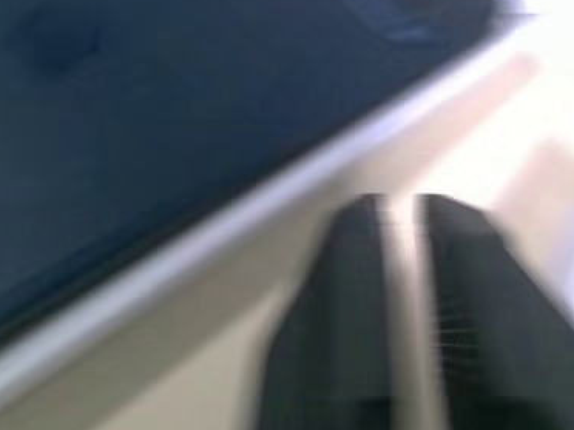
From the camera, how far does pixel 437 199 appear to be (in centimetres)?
9.1

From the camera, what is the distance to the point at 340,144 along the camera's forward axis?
11.4cm

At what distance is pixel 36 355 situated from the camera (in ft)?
0.289

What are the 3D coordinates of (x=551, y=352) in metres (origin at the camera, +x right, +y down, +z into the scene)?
(0.028, 0.015, 0.064)

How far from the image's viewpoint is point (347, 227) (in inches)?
3.30

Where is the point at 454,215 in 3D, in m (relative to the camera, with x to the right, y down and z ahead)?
(0.024, 0.000, 0.085)

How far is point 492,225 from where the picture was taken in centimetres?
8.5

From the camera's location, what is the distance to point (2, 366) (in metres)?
0.086

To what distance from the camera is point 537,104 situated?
0.472 feet

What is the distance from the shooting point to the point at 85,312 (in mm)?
91

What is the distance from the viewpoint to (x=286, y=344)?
6.9 cm
